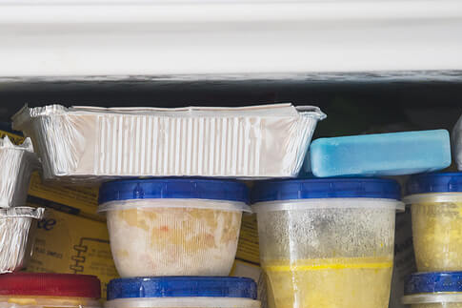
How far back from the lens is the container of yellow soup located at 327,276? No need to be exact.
approx. 93 cm

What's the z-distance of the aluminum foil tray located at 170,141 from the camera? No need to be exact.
approx. 90 cm

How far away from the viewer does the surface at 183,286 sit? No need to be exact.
approx. 93 cm

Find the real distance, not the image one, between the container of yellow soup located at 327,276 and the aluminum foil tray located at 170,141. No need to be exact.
approx. 16 cm

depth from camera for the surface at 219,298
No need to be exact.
approx. 94 cm

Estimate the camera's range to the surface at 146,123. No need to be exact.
approx. 90 cm

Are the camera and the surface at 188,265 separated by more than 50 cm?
yes

